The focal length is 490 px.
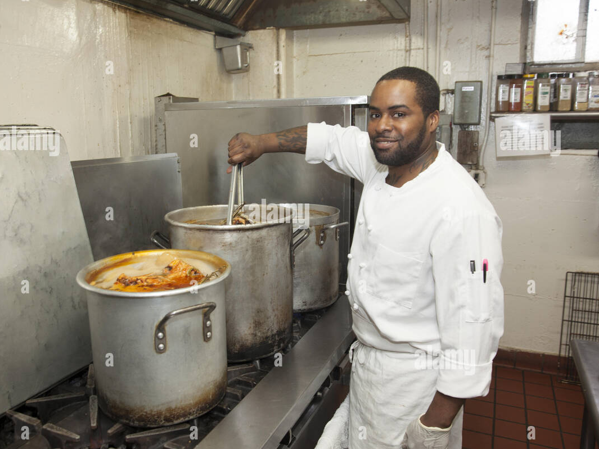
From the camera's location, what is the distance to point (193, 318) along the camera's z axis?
3.79ft

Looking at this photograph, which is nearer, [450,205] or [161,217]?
[450,205]

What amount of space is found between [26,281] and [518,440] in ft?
9.12

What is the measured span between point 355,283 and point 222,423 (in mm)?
588

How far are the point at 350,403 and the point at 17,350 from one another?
1.07m

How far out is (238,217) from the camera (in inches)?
66.1

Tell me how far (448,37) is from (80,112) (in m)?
2.72

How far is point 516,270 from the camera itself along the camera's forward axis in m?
3.81

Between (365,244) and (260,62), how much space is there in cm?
263

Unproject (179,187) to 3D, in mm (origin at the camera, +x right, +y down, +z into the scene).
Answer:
(-566, -174, 2309)

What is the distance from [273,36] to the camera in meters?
3.76

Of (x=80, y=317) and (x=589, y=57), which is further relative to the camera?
(x=589, y=57)

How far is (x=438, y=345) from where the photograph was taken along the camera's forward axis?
1440 millimetres

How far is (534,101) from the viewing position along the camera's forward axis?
3.49 metres

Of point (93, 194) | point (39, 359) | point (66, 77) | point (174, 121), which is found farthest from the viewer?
point (174, 121)

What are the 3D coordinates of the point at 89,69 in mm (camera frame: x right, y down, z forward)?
(-972, -713, 2261)

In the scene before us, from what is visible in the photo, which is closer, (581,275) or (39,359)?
(39,359)

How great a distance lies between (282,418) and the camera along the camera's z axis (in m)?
1.26

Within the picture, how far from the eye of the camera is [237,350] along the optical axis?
1521 millimetres

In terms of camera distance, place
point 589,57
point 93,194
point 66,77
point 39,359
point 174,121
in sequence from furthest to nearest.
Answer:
point 589,57
point 174,121
point 66,77
point 93,194
point 39,359

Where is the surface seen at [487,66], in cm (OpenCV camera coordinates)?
(136, -114, 366)

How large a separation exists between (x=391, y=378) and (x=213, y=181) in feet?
4.66

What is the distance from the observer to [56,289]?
1393 millimetres
